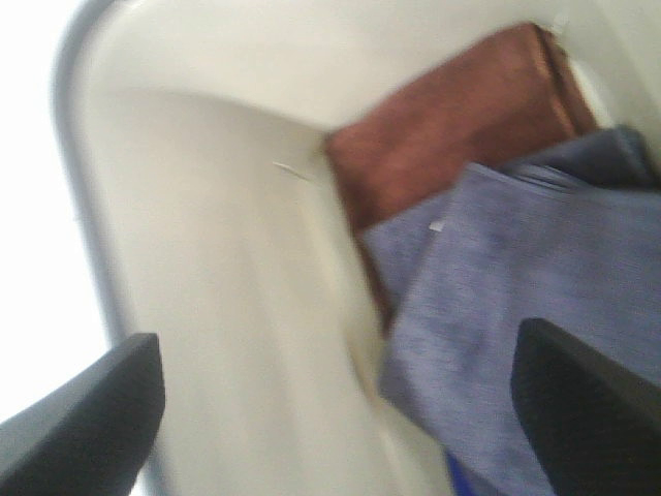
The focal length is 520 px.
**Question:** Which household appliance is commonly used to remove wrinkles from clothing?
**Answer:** A clothes iron

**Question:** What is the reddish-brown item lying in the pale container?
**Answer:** It is a folded cloth, such as a towel.

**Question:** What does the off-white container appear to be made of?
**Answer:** Smooth plastic

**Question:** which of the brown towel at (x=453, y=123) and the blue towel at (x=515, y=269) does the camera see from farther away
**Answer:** the brown towel

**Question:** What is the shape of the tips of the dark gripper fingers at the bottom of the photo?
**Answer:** The tips of the gripper fingers are rounded.

